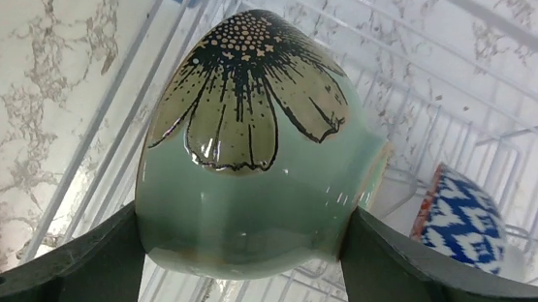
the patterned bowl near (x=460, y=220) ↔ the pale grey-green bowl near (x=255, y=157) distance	13.3 centimetres
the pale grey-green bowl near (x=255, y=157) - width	7.4 centimetres
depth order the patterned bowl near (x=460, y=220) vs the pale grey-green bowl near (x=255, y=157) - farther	The patterned bowl
